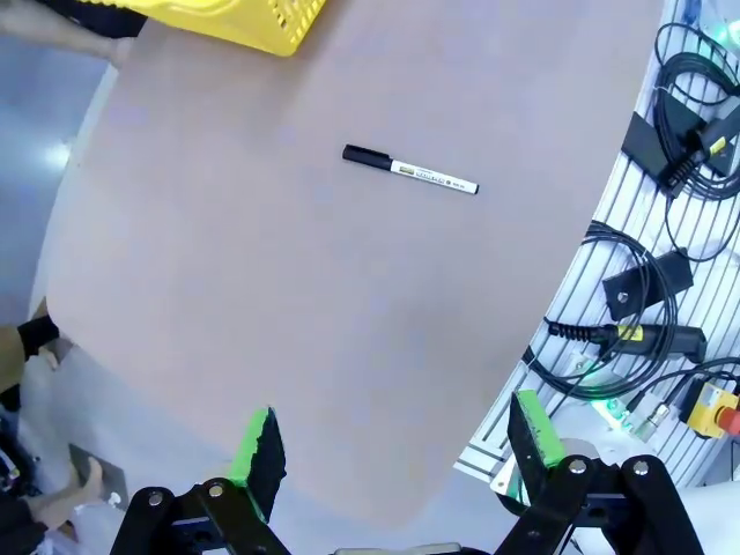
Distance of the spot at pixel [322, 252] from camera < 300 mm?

No

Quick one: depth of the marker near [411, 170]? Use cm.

39.6 cm

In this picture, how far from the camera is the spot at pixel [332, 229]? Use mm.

420 mm

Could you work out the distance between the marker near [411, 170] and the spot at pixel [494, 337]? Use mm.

185 mm

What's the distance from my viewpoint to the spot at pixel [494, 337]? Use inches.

16.0 in

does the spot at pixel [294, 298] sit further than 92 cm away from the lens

No

